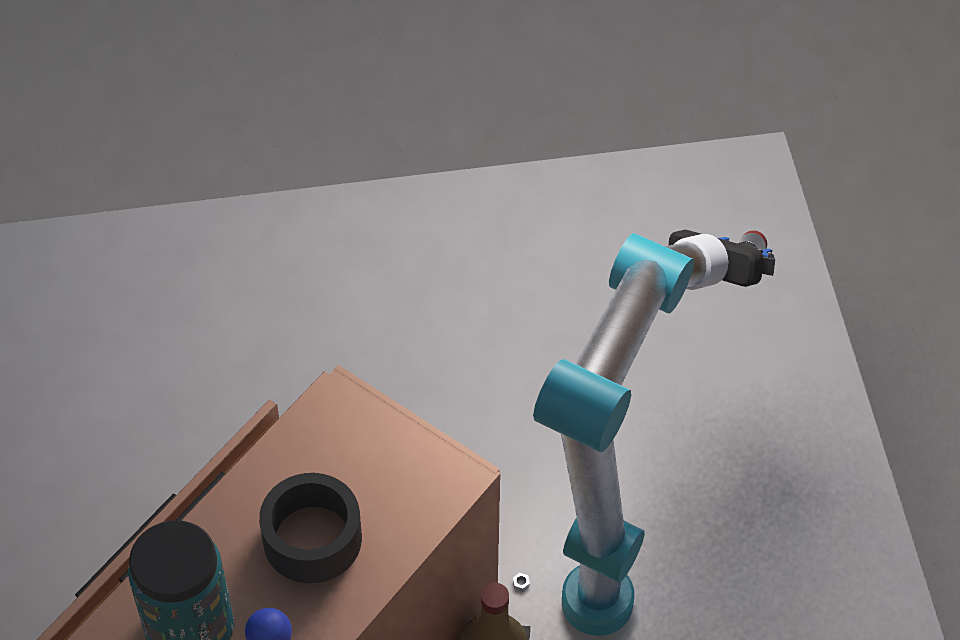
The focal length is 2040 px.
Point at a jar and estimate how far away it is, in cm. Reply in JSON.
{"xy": [180, 584], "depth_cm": 187.8}
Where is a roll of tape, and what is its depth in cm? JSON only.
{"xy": [305, 497], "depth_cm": 207.8}
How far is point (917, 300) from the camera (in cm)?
387.1
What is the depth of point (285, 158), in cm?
406.6
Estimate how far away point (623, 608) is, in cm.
247.5
